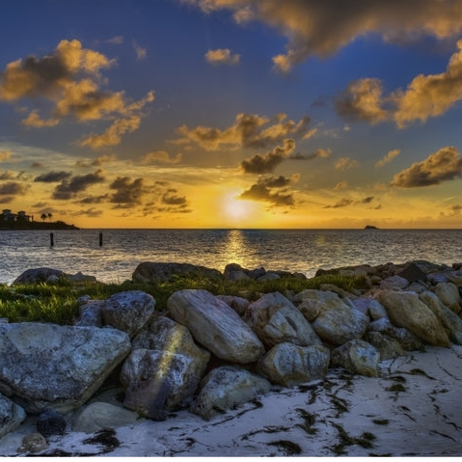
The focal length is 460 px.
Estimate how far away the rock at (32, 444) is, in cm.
327.5
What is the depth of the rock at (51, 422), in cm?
345.3
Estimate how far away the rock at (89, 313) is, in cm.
447.7
